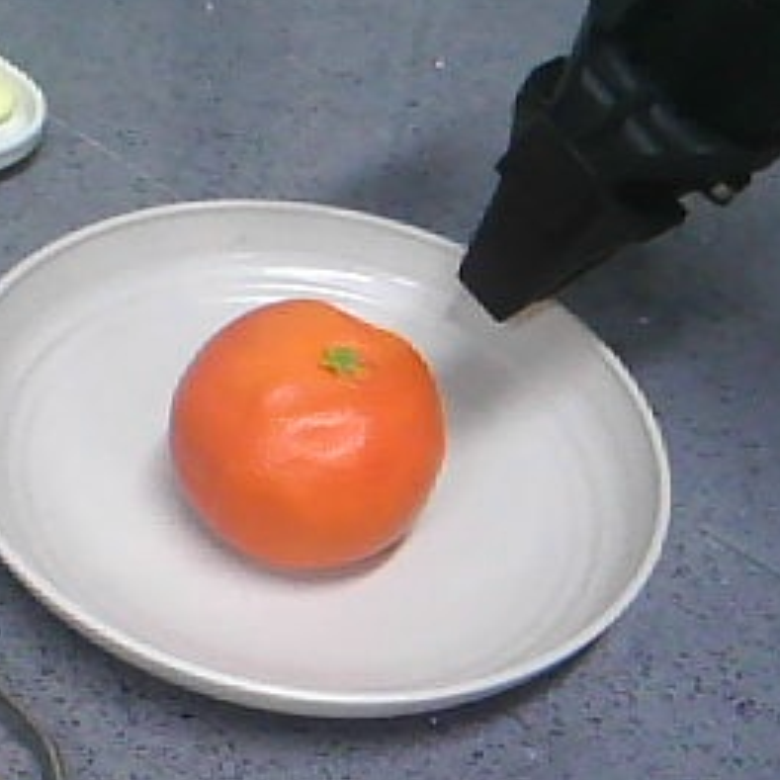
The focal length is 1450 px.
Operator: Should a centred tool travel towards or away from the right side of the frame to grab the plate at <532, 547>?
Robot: towards
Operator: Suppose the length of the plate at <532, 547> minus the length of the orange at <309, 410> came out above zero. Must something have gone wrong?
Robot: no
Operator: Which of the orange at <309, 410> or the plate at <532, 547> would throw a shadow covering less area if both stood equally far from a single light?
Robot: the orange
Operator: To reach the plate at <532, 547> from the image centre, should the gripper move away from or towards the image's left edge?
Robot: away from
